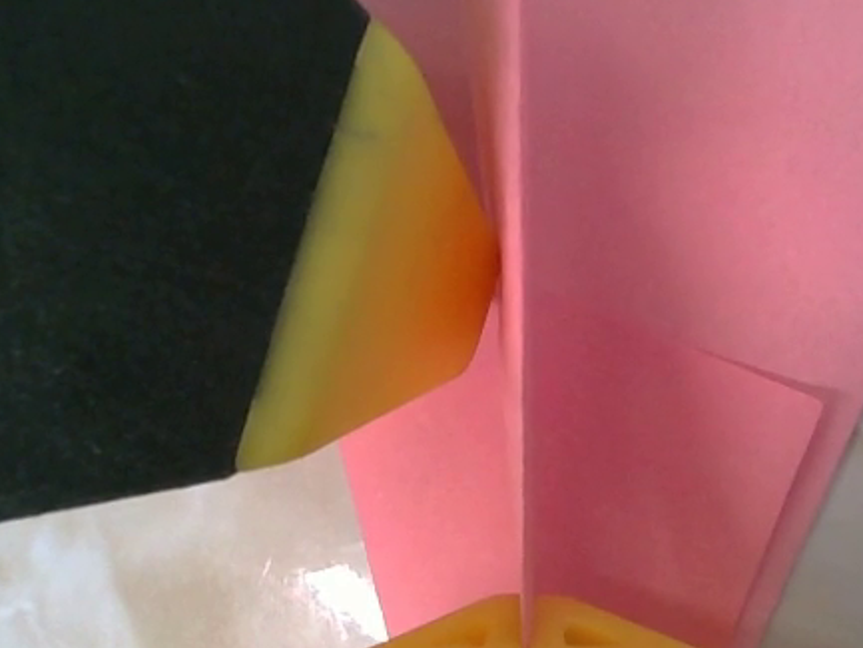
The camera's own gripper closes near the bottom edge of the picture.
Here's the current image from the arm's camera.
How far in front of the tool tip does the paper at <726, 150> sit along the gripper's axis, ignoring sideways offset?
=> about 1.2in
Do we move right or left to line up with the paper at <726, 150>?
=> right
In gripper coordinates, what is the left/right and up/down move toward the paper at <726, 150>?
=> 1.0in right, then 2.0in up
